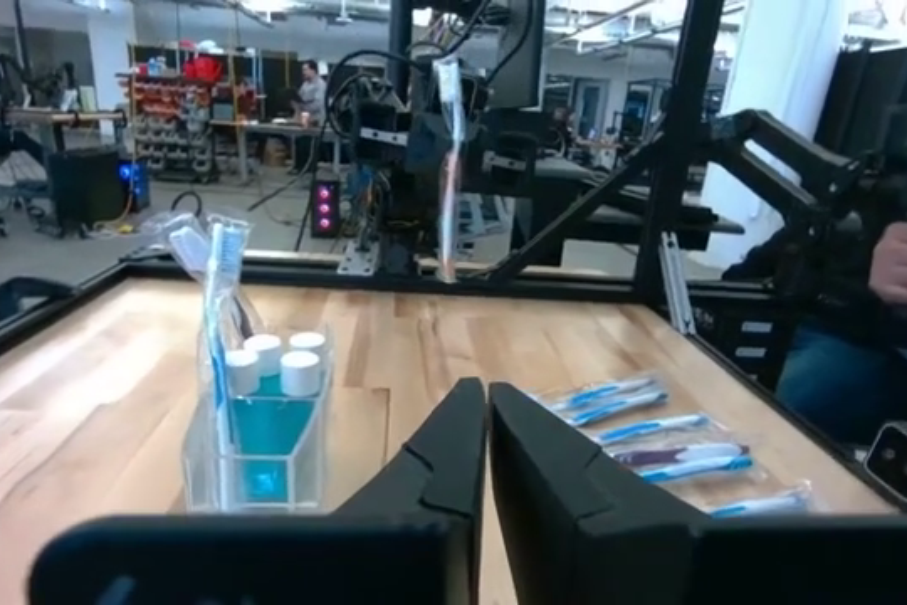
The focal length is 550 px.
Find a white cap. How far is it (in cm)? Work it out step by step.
Location: (303, 375)
Opposite edges: (301, 352), (301, 395)
Span in the image = 395 - 352 = 43 px
Real span ~ 2.6 cm
Depth = focal length * real span / span in the image = 550 * 2.6 / 43 = 33.3 cm
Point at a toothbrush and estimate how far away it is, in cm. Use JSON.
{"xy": [728, 462], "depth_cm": 41.6}
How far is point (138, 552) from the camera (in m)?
0.036
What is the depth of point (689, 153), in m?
0.720
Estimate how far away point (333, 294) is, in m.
0.730
